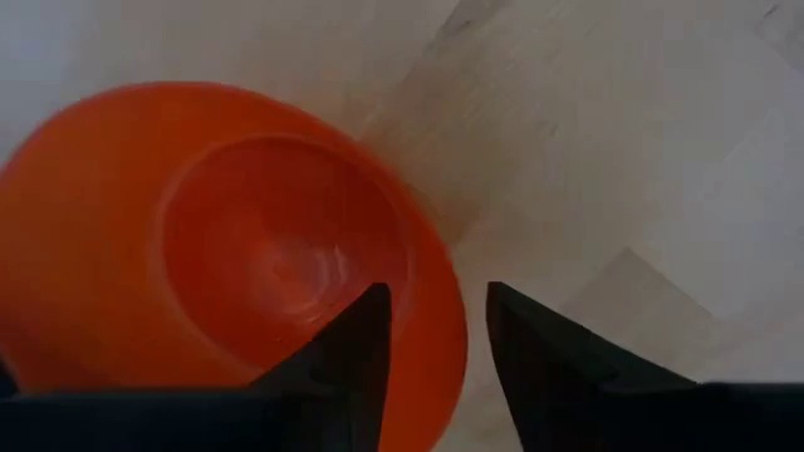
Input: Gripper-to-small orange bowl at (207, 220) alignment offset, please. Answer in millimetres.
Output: 74 mm left, 13 mm up
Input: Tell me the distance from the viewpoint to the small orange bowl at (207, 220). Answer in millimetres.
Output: 132 mm
